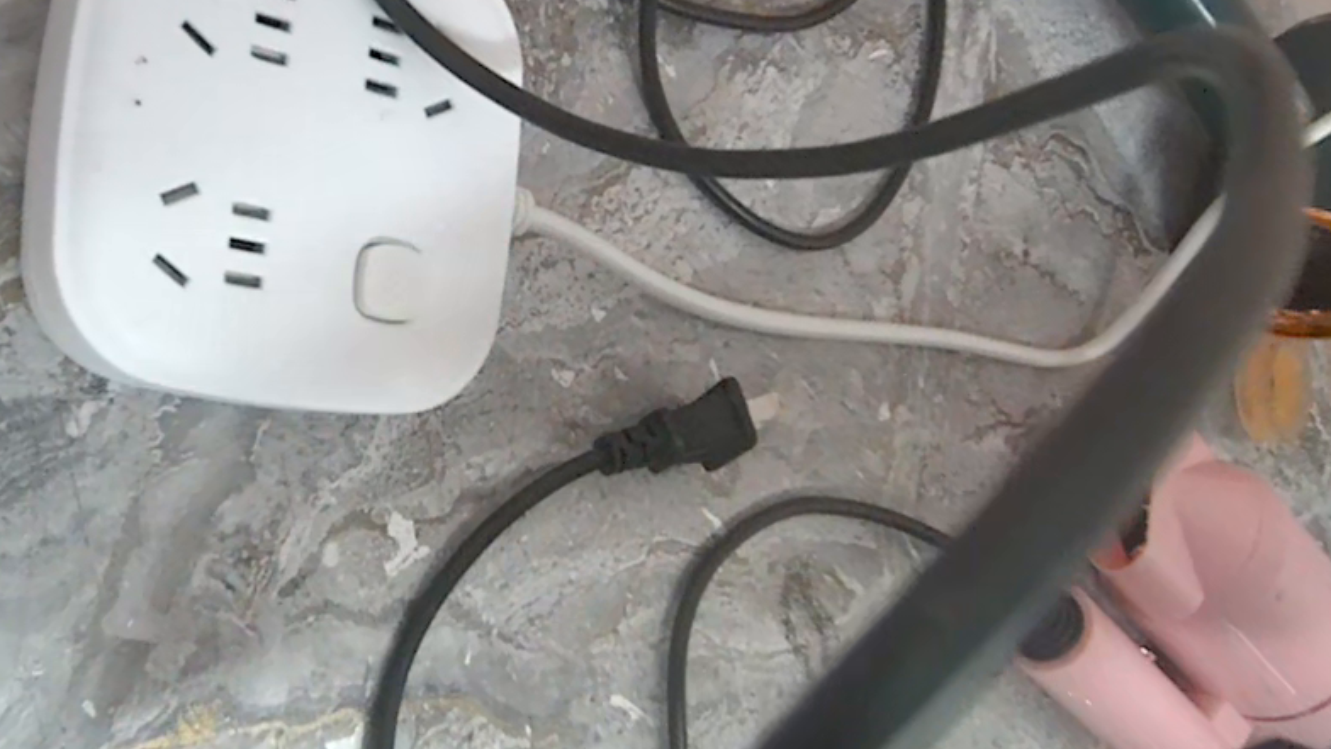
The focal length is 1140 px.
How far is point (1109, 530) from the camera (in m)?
0.070
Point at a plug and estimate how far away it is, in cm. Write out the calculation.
Position in the image: (683, 435)
Opposite edges: (613, 473), (749, 411)
Span in pixels = sqrt((749 - 613)^2 + (473 - 411)^2) = 149 px
Real span ≈ 3.9 cm
Distance from the camera = focal length * real span / span in pixels = 1140 * 3.9 / 149 = 29.8 cm
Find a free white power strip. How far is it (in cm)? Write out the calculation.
Position in the image: (275, 180)
Opposite edges: (36, 101), (515, 176)
Span in pixels = sqrt((515 - 36)^2 + (176 - 101)^2) = 485 px
Real span ≈ 9.8 cm
Distance from the camera = focal length * real span / span in pixels = 1140 * 9.8 / 485 = 23.0 cm
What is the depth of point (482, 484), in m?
0.282
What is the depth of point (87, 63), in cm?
20.2
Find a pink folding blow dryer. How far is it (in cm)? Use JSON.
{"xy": [1272, 641], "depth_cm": 39.9}
